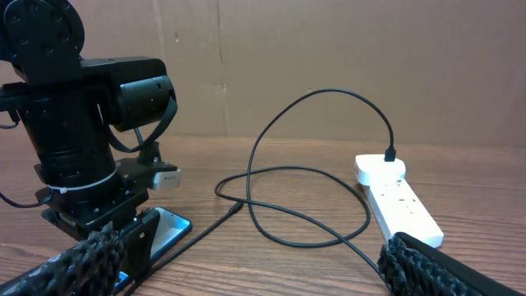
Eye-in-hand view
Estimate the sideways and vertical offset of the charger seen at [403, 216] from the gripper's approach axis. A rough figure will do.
181 millimetres right and 150 millimetres down
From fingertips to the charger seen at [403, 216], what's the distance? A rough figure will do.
309 millimetres
